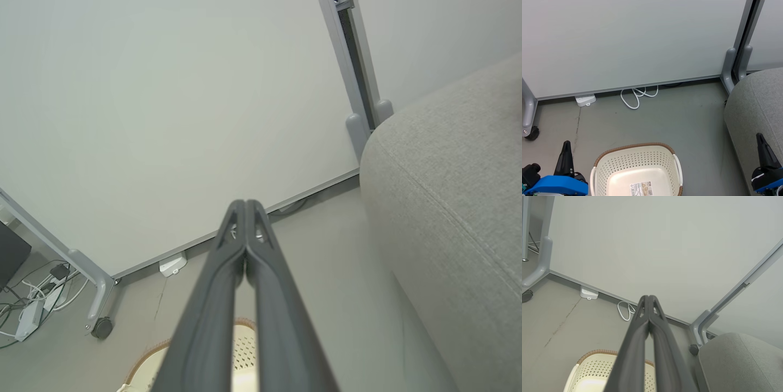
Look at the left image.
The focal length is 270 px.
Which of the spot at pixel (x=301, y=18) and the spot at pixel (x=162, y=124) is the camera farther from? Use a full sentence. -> Between the spot at pixel (x=301, y=18) and the spot at pixel (x=162, y=124), the object deeper in the scene is the spot at pixel (x=162, y=124).
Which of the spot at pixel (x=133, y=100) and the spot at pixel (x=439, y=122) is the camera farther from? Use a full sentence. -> Between the spot at pixel (x=133, y=100) and the spot at pixel (x=439, y=122), the object deeper in the scene is the spot at pixel (x=133, y=100).
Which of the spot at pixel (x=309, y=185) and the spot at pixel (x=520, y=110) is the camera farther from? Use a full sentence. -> Between the spot at pixel (x=309, y=185) and the spot at pixel (x=520, y=110), the object deeper in the scene is the spot at pixel (x=309, y=185).
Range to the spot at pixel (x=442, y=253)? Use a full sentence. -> The picture puts the spot at pixel (x=442, y=253) at a depth of 251 millimetres.
